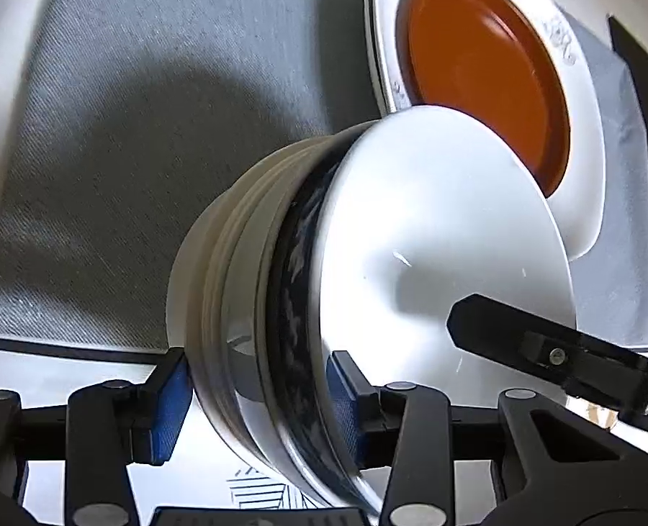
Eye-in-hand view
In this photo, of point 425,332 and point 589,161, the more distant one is point 589,161.
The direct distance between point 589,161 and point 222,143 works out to 26.0 cm.
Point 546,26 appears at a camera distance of 34.4 cm.
